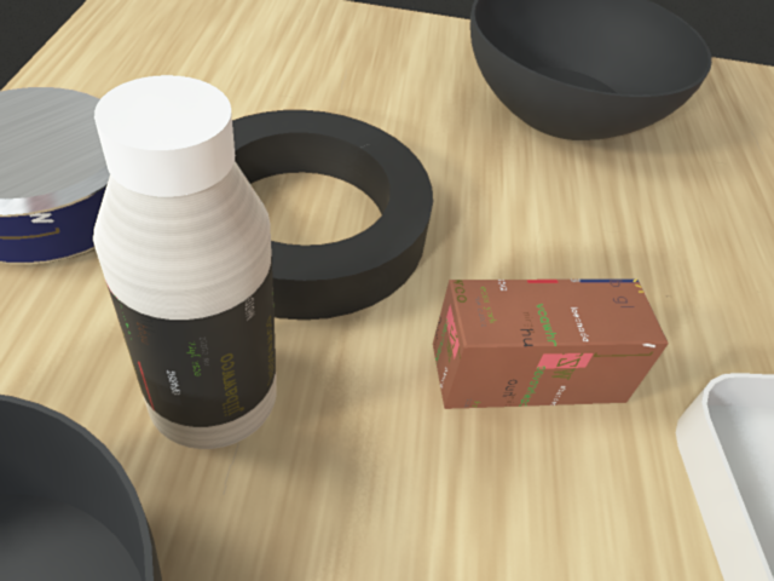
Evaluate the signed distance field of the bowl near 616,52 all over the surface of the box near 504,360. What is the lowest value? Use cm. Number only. 11.2
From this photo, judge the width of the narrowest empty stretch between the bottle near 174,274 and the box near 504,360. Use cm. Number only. 6.2
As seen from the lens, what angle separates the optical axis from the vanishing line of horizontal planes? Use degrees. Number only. 48
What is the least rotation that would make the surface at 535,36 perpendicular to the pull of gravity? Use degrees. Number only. 50
